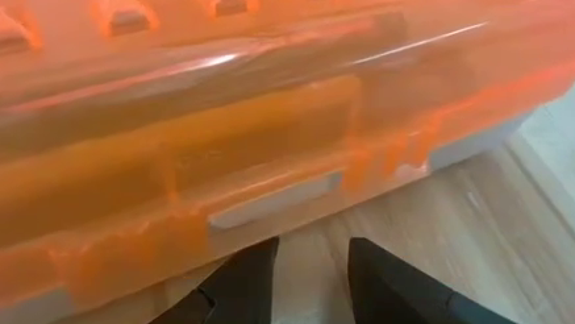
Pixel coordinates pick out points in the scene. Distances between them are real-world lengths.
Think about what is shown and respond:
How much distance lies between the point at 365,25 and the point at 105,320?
0.092 metres

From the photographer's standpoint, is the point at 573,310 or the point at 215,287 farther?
the point at 573,310

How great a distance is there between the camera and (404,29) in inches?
3.70

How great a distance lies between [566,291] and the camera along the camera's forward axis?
0.126 meters

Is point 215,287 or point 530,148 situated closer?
point 215,287

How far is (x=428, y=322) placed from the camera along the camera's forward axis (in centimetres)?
6.5

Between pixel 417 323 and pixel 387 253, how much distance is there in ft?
0.087

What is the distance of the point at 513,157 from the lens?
164 millimetres

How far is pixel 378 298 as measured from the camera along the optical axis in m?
0.083

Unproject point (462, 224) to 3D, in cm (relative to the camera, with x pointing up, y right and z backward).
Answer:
(-2.0, 5.7, -14.1)

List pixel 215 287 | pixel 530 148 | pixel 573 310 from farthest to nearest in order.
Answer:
pixel 530 148, pixel 573 310, pixel 215 287

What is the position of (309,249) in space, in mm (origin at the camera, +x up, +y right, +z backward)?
(-26, 7, -128)

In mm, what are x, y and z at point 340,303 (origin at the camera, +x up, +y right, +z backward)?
(-39, 14, -117)

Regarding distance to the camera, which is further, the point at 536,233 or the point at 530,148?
the point at 530,148

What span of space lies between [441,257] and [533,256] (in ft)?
0.097

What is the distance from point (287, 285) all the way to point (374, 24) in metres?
0.070

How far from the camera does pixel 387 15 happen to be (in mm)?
91

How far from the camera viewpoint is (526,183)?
15.6 centimetres

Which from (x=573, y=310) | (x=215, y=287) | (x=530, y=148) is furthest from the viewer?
(x=530, y=148)

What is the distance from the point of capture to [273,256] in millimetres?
106

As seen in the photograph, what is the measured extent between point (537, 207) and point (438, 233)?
0.040 meters

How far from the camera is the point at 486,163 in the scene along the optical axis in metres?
0.161

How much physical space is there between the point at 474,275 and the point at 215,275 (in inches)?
3.31
